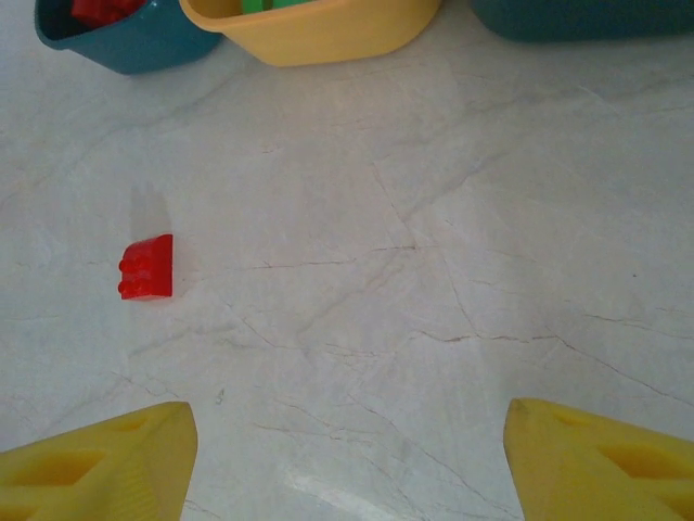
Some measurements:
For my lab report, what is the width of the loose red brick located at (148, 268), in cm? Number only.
3.7

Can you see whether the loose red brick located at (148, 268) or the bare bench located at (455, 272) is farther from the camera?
loose red brick

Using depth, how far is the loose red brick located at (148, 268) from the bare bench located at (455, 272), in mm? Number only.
211

